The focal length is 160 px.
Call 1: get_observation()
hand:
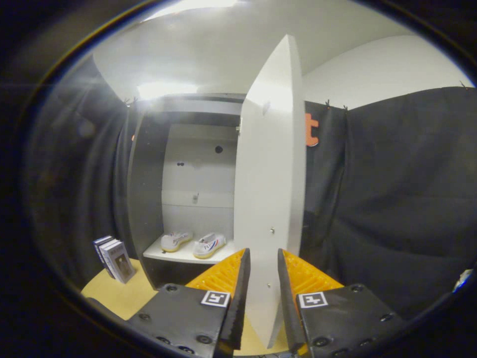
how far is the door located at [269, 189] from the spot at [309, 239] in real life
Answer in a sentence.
distance from the spot at [309, 239] to the door located at [269, 189] is roughly 102.4 centimeters
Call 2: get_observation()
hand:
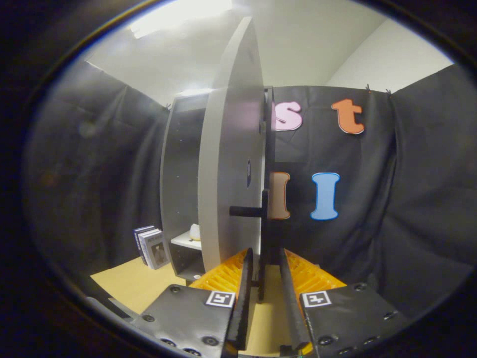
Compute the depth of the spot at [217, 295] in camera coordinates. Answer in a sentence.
From the lens, the spot at [217, 295] is about 6.9 centimeters away.
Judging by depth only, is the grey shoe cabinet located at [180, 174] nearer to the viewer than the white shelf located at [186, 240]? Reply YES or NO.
NO.
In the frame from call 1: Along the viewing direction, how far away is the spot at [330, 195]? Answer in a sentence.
The camera depth at the spot at [330, 195] is 95.5 centimeters.
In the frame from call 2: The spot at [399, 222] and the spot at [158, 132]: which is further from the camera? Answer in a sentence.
Of the spot at [399, 222] and the spot at [158, 132], the one farther from the camera is the spot at [158, 132].
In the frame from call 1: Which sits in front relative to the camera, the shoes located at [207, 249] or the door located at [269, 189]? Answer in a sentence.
Looking at the shoes located at [207, 249] and the door located at [269, 189], what sits nearer the lens is the door.
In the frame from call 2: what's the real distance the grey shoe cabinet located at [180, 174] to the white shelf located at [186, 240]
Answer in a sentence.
The direct distance between the grey shoe cabinet located at [180, 174] and the white shelf located at [186, 240] works out to 30.8 centimeters.
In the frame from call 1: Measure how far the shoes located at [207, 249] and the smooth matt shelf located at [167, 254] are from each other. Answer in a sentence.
The vector from the shoes located at [207, 249] to the smooth matt shelf located at [167, 254] has a length of 14.8 centimeters.
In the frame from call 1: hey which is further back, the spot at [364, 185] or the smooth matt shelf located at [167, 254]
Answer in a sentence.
As for the spot at [364, 185] and the smooth matt shelf located at [167, 254], the farther away is the spot at [364, 185].
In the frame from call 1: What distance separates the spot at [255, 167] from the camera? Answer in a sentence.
In camera coordinates, the spot at [255, 167] has a depth of 24.8 centimeters.
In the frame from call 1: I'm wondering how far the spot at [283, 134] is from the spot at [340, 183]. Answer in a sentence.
The spot at [340, 183] and the spot at [283, 134] are 100.3 centimeters apart.
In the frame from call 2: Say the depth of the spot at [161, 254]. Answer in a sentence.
The spot at [161, 254] is at a depth of 80.9 centimeters.
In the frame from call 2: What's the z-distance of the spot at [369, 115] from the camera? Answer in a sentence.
The z-distance from the camera to the spot at [369, 115] is 67.5 centimeters.
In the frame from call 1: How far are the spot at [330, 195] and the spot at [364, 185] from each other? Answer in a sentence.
A string stretched from the spot at [330, 195] to the spot at [364, 185] would measure 25.4 centimeters.
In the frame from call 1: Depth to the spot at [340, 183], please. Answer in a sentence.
The z-distance from the camera to the spot at [340, 183] is 93.9 centimeters.
